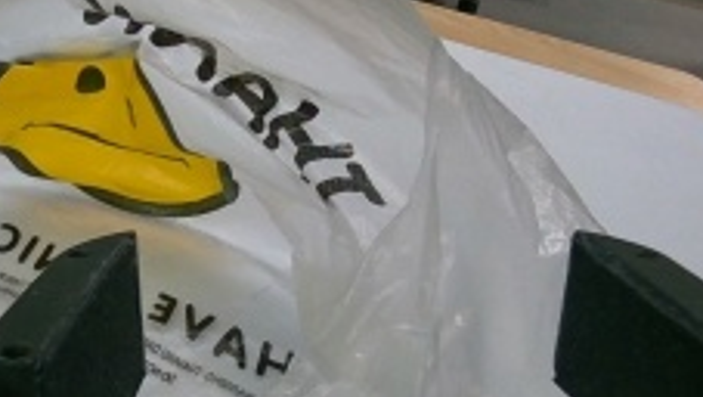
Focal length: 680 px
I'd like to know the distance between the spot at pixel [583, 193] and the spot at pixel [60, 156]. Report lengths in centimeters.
approximately 23.6 cm

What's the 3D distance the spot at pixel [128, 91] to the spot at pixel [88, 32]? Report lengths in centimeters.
approximately 2.3 cm

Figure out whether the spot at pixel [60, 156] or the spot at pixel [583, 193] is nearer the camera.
the spot at pixel [60, 156]

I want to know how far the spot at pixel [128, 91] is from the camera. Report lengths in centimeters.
approximately 22.8 cm

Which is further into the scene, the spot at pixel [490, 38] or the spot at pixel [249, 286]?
the spot at pixel [490, 38]

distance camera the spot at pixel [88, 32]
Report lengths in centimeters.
approximately 21.8 cm

